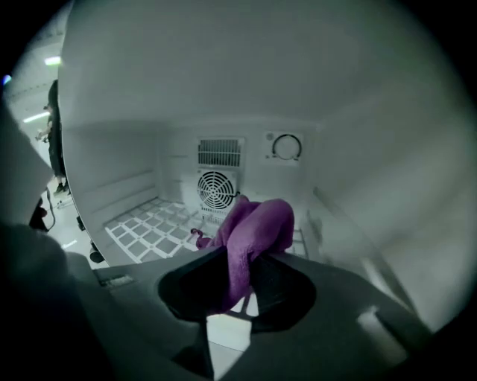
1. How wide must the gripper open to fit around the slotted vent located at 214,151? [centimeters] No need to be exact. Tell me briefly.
The slotted vent located at 214,151 is roughly 4 centimeters across.
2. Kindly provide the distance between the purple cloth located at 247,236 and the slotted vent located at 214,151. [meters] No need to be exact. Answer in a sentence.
Measured point to point, the purple cloth located at 247,236 and the slotted vent located at 214,151 are 0.16 meters apart.
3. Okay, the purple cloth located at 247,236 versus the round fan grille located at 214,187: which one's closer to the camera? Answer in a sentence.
Of the purple cloth located at 247,236 and the round fan grille located at 214,187, the lower depth value goes to the purple cloth.
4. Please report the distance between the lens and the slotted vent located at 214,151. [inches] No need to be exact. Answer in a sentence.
The depth of the slotted vent located at 214,151 is 7 inches.
